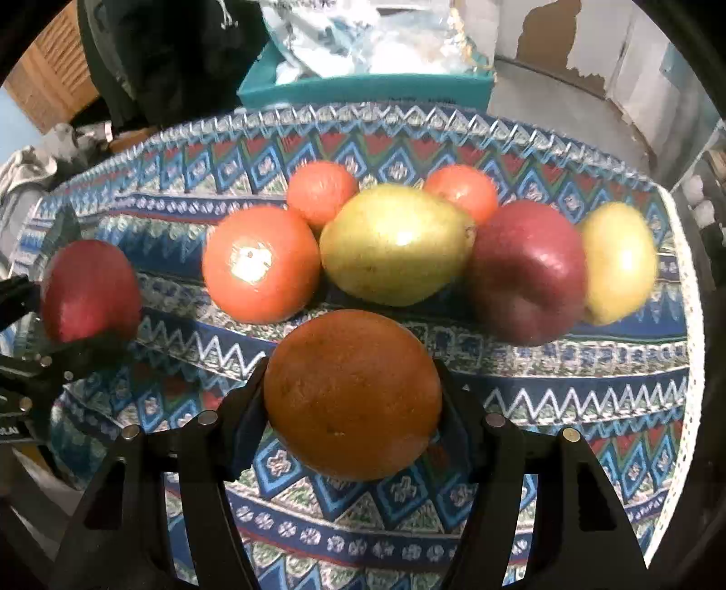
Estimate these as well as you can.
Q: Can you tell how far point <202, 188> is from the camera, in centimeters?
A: Its depth is about 21.2 cm.
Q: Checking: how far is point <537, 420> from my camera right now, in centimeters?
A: It's about 12.8 cm away.
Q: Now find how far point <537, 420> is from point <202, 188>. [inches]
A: Around 12.1 in, point to point.
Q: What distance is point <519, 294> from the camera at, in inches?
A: It's 4.3 in away.
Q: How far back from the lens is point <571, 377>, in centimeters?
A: About 13.1 cm.
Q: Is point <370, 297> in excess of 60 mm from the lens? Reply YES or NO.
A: YES
